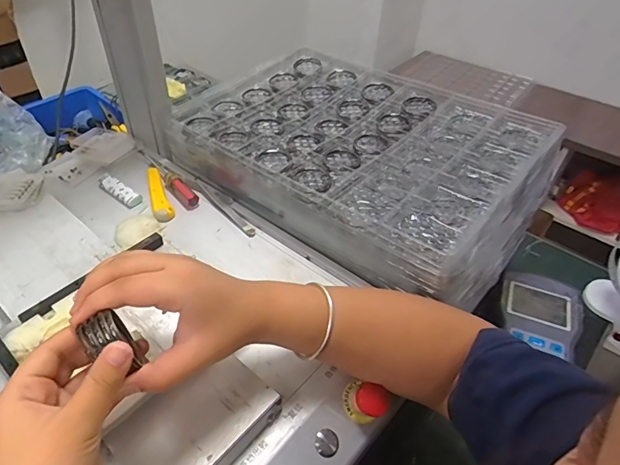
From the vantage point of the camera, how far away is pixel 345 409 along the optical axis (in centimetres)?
39.2

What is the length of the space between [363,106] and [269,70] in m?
0.183

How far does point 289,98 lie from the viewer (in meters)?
0.674

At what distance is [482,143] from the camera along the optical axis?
571 millimetres

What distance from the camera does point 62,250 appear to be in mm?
479

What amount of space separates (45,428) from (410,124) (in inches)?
21.34

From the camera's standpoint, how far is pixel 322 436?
14.91 inches

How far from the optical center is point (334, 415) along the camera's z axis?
38.5 centimetres

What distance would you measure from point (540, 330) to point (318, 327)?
382 millimetres

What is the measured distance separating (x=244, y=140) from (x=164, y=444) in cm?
38.5

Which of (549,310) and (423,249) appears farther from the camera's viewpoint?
(549,310)

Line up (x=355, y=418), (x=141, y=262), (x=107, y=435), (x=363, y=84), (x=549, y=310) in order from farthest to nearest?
(x=363, y=84), (x=549, y=310), (x=355, y=418), (x=107, y=435), (x=141, y=262)

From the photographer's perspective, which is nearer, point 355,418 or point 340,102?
point 355,418

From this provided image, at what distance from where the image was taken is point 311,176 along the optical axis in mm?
524

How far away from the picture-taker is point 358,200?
49.4 cm

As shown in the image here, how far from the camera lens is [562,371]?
0.326 meters

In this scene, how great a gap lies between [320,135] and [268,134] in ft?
0.234

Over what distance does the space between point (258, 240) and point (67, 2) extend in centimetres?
77.3

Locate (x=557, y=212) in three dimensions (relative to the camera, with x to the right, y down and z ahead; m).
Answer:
(0.759, -0.063, 1.417)

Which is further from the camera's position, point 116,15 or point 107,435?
point 116,15

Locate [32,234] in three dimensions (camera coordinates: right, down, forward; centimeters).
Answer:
(-32.6, 0.2, 49.7)

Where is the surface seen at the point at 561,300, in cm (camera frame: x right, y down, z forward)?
(34.3, 9.3, 63.1)

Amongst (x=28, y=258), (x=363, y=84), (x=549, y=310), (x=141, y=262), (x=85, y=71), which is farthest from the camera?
(x=85, y=71)
